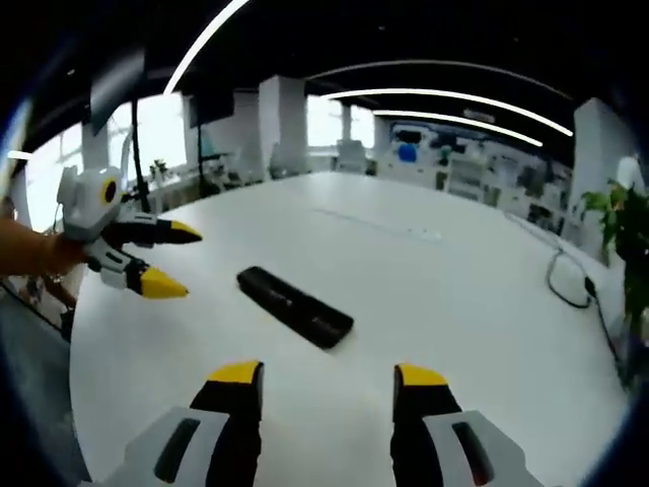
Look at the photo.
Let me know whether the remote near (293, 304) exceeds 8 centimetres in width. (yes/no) No.
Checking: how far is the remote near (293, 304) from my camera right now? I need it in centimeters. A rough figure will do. ~21 centimetres.
